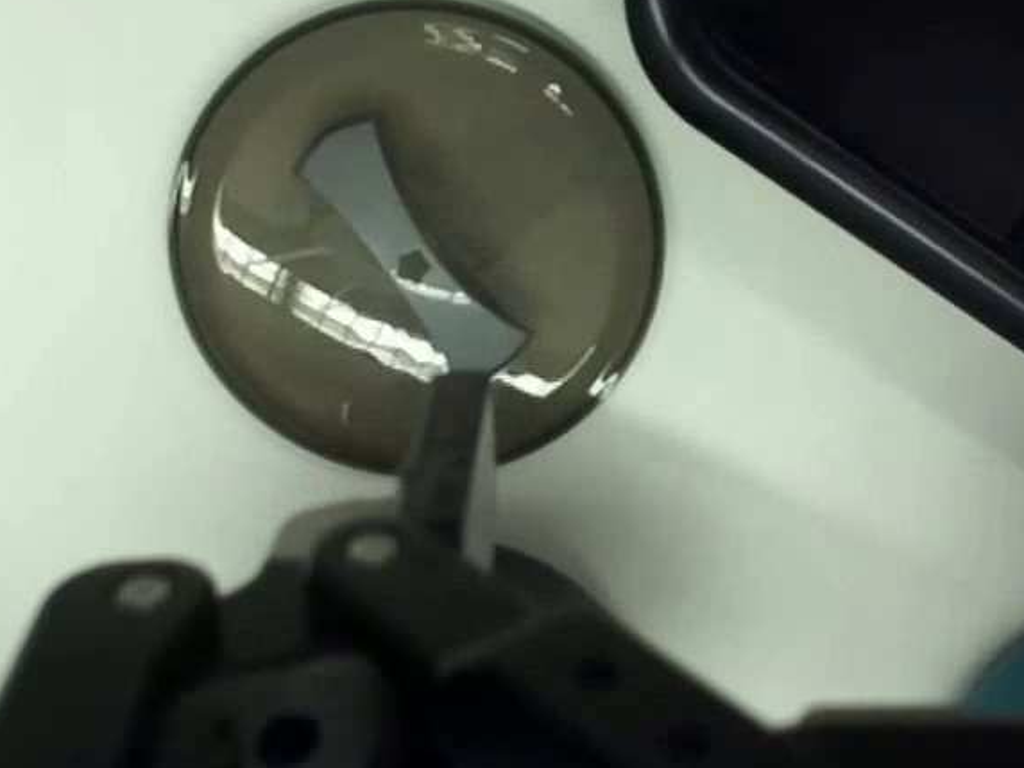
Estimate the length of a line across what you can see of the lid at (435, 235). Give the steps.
Real size ≈ 11.1 cm
Endpoints: (172, 235), (659, 235)
Size in the image = 659 - 172 = 487 px
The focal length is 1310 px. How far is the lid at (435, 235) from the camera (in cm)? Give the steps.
Depth = focal length × real size / size in the image = 1310 × 11.1 / 487 = 29.9 cm
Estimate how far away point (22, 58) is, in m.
0.288
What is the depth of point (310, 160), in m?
0.287
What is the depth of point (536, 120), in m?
0.293
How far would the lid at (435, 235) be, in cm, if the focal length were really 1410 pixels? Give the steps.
Depth = focal length × real size / size in the image = 1410 × 11.1 / 487 = 32.1 cm
